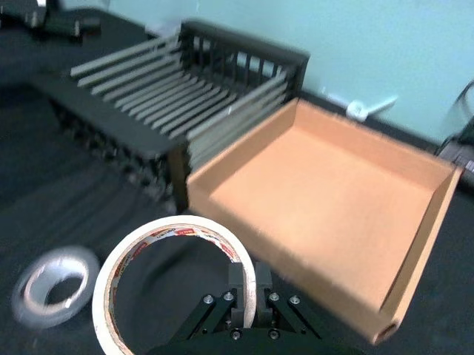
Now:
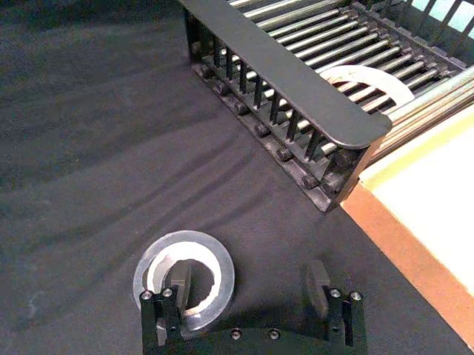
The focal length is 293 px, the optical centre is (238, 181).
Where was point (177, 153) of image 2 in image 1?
[54, 200]
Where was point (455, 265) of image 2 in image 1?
[270, 226]
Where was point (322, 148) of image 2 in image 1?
hidden
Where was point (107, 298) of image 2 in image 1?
out of view
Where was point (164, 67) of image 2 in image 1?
[39, 137]
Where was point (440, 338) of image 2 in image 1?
hidden
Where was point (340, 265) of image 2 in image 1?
[189, 247]
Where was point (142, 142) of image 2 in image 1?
[21, 198]
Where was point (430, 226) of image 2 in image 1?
[253, 206]
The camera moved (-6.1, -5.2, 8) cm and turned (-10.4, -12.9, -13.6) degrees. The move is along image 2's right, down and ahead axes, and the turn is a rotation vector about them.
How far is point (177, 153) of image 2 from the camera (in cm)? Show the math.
Same point in image 1: (54, 200)
Lens distortion: small
Without the rotation = (54, 200) rotated by (10.4, 12.9, 13.6) degrees = (140, 115)
Shift in y = 115 − 153 = -38 px
Pixels from centre = 115 − 181 = -66 px
Depth = (focal length × move down − pixels from centre × move ahead) ÷ shift = (293 × (-5.2) − (-66) × 8) ÷ (-38) = (-1523.6 − (-528)) ÷ (-38) = -995.6 ÷ (-38) = 26.2 cm
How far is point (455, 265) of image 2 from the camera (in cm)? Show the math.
Same point in image 1: (270, 226)
Lens distortion: small
Without the rotation = (270, 226) rotated by (10.4, 12.9, 13.6) degrees = (332, 188)
Shift in x = 332 − 455 = -123 px
Pixels from centre = 332 − 238 = 94 px
Depth = (focal length × move right − pixels from centre × move ahead) ÷ shift = (293 × (-6.1) − 94 × 8) ÷ (-123) = (-1787.3 − 752) ÷ (-123) = -2539.3 ÷ (-123) = 20.6 cm
